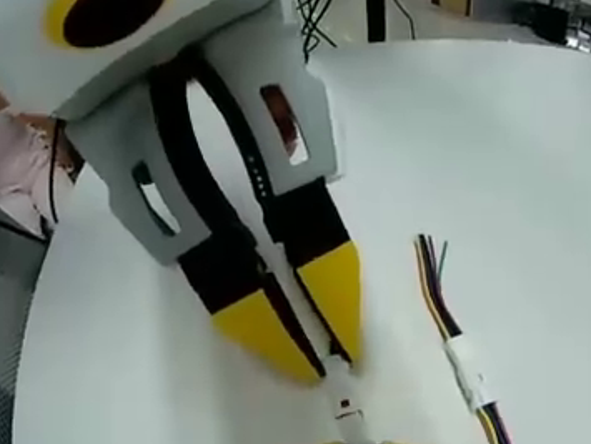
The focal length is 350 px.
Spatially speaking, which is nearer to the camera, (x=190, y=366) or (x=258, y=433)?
(x=258, y=433)

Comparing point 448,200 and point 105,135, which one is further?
point 448,200

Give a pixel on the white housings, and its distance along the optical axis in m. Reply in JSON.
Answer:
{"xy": [343, 399], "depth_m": 0.129}

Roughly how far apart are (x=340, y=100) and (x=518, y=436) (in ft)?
1.018

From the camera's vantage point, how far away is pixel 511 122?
270 mm

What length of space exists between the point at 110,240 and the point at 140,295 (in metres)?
0.073

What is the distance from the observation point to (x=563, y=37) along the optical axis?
105.95 inches

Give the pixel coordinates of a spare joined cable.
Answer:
(471, 378)

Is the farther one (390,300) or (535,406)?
(390,300)

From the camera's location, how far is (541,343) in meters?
0.127

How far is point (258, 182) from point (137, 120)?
4.6 cm

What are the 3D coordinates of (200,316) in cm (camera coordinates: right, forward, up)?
(-5.1, 17.6, -4.8)

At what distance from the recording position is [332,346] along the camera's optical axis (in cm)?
14.7

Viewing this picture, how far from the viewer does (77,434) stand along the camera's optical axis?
0.137 meters

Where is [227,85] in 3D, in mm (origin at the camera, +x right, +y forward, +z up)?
(-22, 103, 43)

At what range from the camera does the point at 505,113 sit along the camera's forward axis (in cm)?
28.2

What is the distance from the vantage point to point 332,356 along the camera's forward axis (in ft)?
0.475

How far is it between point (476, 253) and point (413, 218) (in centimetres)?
4.3

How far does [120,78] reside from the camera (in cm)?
9.0
